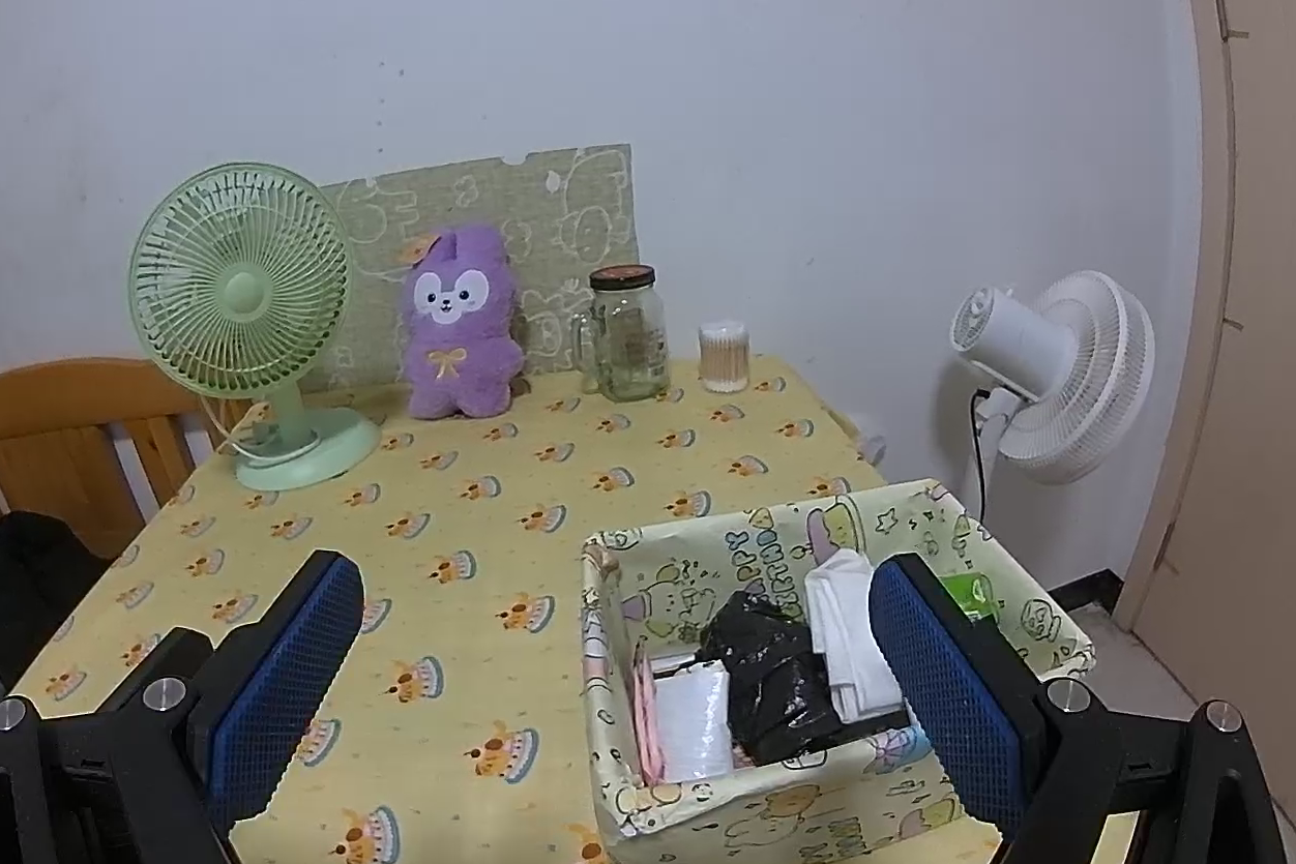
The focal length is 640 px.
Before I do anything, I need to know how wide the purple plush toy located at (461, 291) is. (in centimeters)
about 11.9cm

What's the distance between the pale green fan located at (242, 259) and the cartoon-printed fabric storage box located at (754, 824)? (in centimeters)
about 54.2cm

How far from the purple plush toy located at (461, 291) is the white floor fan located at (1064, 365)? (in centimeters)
about 73.7cm

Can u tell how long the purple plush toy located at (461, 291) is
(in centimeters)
about 22.1cm

